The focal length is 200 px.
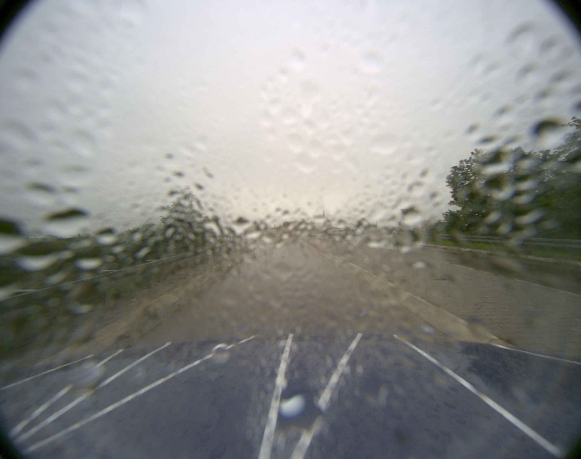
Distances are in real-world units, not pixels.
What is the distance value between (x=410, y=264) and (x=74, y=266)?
129 ft

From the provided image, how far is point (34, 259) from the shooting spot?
29524 millimetres

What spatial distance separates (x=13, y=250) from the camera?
28440 mm

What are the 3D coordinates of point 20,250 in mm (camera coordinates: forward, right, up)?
(28650, -38108, -2671)

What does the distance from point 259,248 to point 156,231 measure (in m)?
10.9

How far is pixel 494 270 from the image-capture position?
11066mm

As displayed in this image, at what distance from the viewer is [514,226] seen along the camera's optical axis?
14.4 meters

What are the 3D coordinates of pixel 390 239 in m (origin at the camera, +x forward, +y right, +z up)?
(23.33, 11.34, -0.89)

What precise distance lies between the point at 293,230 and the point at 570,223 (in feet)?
100

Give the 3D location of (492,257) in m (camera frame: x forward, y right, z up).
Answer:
(10.14, 9.97, -1.27)

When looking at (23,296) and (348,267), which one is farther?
(23,296)

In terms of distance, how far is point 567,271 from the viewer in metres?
7.13

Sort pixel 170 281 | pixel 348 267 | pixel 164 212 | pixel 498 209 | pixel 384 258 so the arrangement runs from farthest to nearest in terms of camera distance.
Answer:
pixel 164 212 → pixel 498 209 → pixel 384 258 → pixel 348 267 → pixel 170 281

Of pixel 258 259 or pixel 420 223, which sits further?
pixel 420 223

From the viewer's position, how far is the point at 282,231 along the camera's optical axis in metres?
38.2

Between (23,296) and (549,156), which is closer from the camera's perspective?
(23,296)

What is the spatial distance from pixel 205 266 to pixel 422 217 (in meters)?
43.1

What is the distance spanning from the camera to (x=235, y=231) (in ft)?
225

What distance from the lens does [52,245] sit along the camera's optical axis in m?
31.9

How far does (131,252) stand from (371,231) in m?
59.7

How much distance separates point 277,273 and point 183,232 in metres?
17.3

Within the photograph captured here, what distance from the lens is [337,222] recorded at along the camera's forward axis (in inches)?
1417

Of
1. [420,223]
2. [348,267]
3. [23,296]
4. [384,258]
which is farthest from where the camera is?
[420,223]
